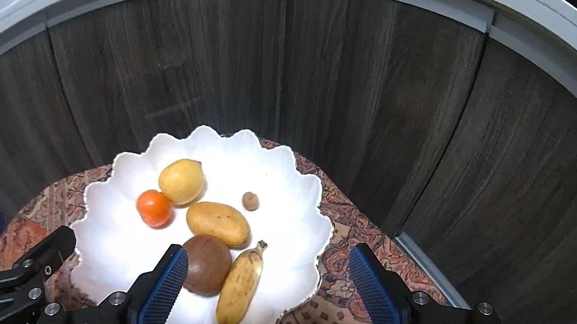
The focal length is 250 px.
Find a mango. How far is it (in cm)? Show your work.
Location: (218, 223)
Edges: (187, 210), (250, 235)
Apparent size = √((250 - 187)² + (235 - 210)²) = 68 px
Physical size ≈ 7.6 cm
Distance = focal length × physical size / apparent size = 250 × 7.6 / 68 = 27.9 cm
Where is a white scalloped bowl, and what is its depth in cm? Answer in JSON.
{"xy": [296, 223], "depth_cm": 27.3}
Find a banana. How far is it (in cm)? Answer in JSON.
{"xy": [240, 284], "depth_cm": 21.6}
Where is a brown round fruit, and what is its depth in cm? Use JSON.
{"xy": [208, 265], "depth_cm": 21.4}
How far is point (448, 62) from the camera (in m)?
0.20
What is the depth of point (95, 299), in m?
0.17
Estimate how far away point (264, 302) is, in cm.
21.8
